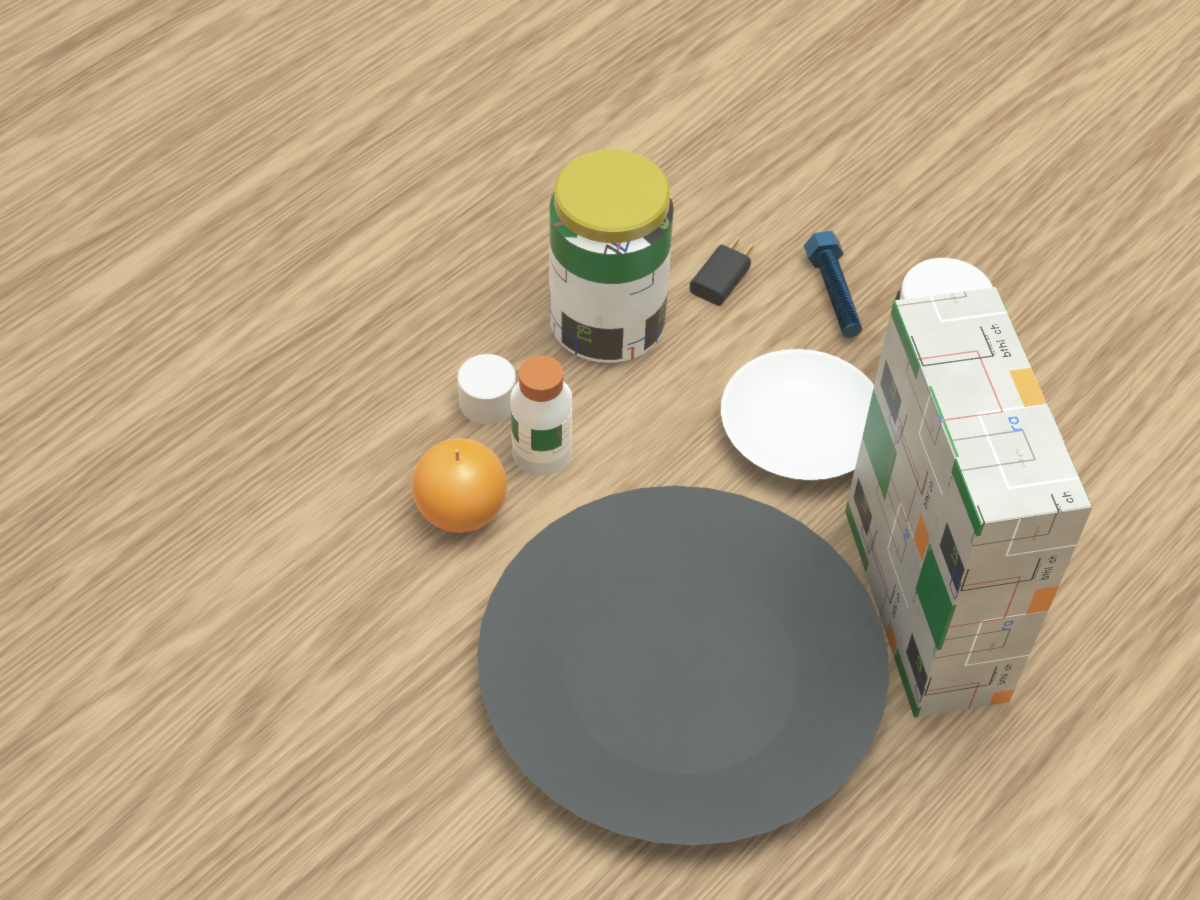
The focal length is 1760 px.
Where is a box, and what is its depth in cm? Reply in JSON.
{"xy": [961, 500], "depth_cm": 98.3}
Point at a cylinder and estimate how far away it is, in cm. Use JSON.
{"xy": [486, 388], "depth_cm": 125.1}
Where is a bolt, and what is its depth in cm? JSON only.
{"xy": [836, 285], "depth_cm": 133.4}
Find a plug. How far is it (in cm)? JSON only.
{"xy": [721, 273], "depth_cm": 134.2}
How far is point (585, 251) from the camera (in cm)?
121.1
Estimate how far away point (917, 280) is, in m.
1.21
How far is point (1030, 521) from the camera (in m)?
0.97
